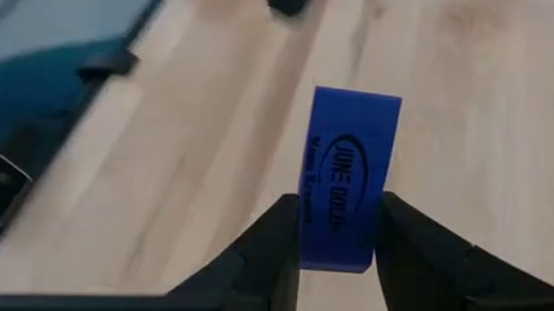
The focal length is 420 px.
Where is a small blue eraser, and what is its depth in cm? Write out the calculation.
Pixel: (345, 182)
Opposite edges: (328, 269), (359, 91)
Span in pixels = √((359 - 328)² + (269 - 91)²) = 181 px
Actual span ≈ 4.5 cm
Depth = focal length · actual span / span in pixels = 420 · 4.5 / 181 = 10.4 cm
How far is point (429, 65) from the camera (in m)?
0.364
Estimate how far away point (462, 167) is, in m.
0.304
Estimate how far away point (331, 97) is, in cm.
9.8
